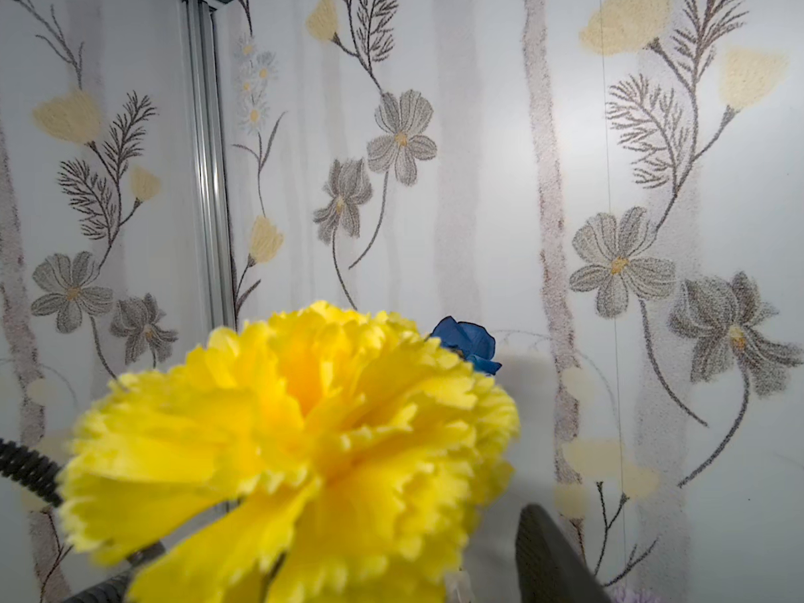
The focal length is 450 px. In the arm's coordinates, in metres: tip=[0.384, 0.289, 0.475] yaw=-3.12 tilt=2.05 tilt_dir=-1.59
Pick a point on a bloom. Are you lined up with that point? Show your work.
Bloom: at (297, 481)
Going straight down, the gripper lands at: (394, 539)
Offset right in the picture ≈ -0.014 m
Offset up in the picture ≈ -0.024 m (measured parallel to the ground, though from here the point appears above the landing spot)
Picture right, in the arm's axes = (cos(yaw), sin(yaw)) = (cos(-3.12), sin(-3.12)) = (-1.000, -0.022)
Picture up, in the arm's axes = (-sin(yaw), cos(yaw)) = (0.022, -1.000)
Move = offset right × picture right + offset up × picture up = -0.014 × (-1.000, -0.022) + (-0.024) × (0.022, -1.000) = (0.013, 0.024) m
New position = tip + move = (0.384, 0.289) + (0.013, 0.024) = (0.397, 0.313) m
Length of the move = √(0.013² + 0.024²) = 0.027 m
Lined up (within 0.02 m)? 0.027 ≥ 0.02, so no
